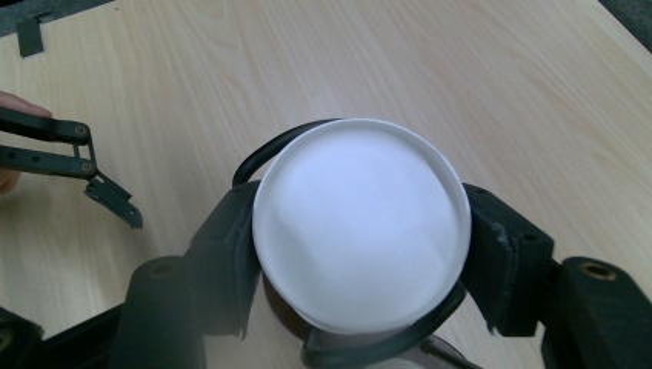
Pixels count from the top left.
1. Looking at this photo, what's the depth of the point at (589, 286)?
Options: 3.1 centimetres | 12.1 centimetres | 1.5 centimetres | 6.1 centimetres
6.1 centimetres
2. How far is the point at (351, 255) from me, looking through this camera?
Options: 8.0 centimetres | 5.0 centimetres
8.0 centimetres
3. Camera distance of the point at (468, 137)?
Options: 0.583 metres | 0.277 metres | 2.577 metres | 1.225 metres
0.277 metres
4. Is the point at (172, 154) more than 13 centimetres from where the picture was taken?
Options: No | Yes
Yes
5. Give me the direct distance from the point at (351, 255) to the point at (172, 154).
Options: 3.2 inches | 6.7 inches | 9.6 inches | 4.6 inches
9.6 inches
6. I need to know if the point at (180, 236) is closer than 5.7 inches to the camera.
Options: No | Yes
No
